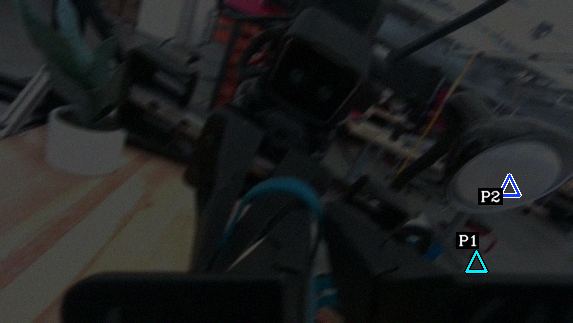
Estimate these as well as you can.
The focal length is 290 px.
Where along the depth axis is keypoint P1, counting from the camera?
roughly 2.84 m
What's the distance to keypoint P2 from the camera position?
roughly 0.31 m
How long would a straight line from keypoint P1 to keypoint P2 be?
roughly 3.15 m
